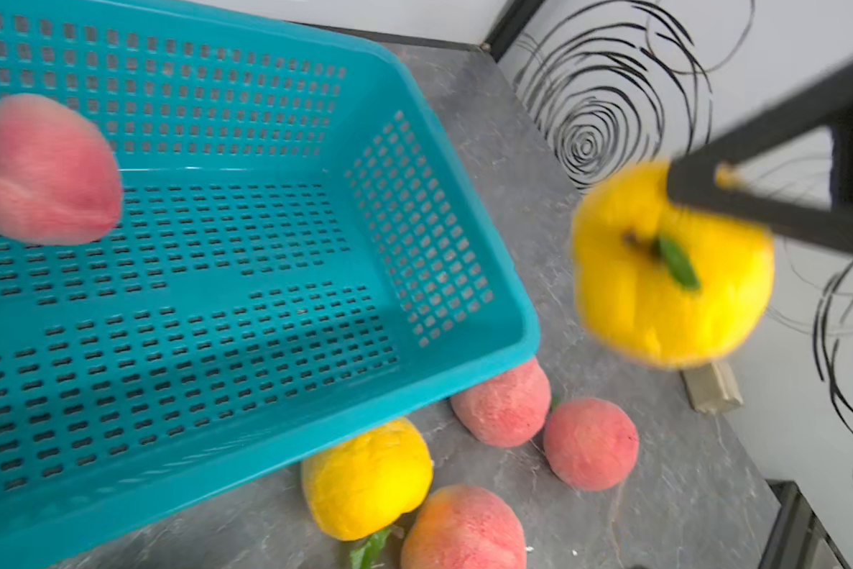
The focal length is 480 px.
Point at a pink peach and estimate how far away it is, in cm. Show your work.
Pixel: (39, 171)
Opposite edges: (17, 240), (70, 110)
Span in pixels = sqrt((70 - 17)**2 + (240 - 110)**2) = 140 px
Physical span ~ 7.0 cm
Distance = focal length * physical span / span in pixels = 480 * 7.0 / 140 = 24.0 cm
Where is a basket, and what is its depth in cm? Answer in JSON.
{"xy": [157, 329], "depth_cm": 30.3}
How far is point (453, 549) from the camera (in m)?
0.279
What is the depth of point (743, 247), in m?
0.167
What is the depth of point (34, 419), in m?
0.253
